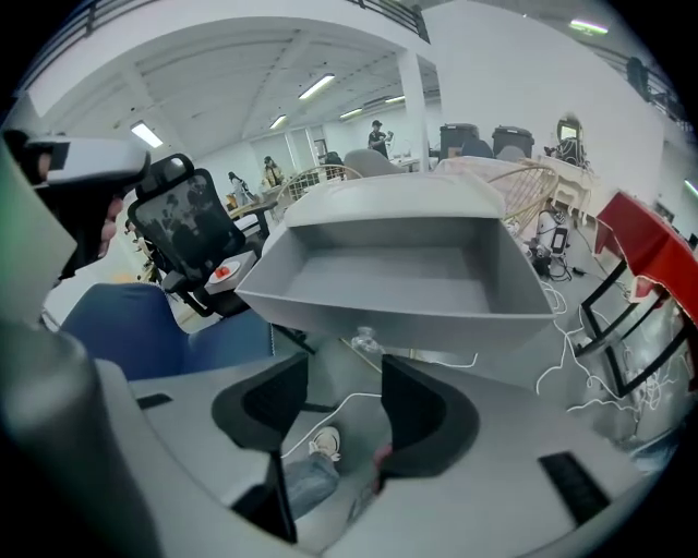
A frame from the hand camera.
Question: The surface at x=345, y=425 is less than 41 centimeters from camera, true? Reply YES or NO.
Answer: NO

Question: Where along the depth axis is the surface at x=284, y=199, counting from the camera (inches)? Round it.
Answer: 139 inches

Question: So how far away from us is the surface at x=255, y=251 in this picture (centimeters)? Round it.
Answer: 82 centimeters

